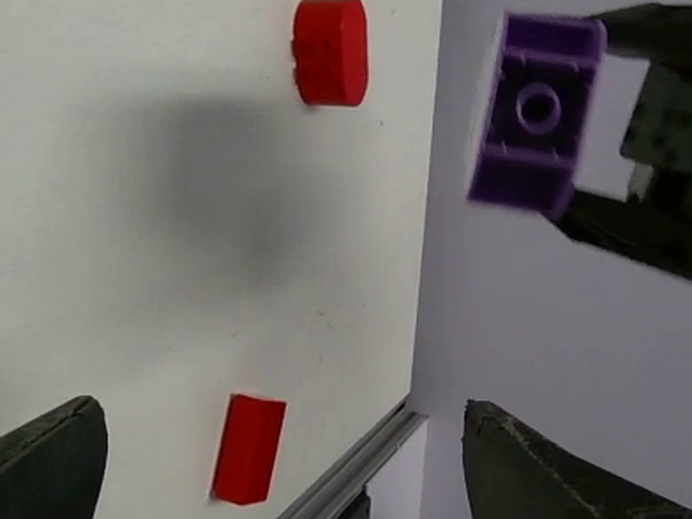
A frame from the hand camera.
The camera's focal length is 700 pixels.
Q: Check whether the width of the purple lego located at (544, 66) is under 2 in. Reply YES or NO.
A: YES
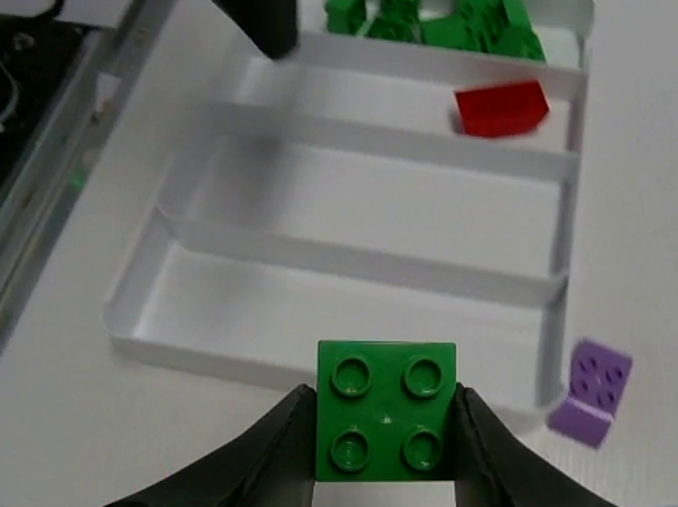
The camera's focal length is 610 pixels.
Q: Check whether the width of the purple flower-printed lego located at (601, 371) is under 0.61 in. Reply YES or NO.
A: NO
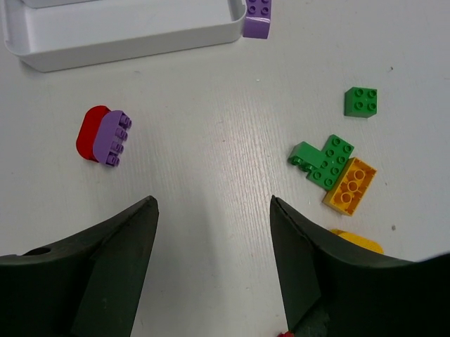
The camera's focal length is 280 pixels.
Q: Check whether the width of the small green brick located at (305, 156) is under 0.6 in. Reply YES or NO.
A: NO
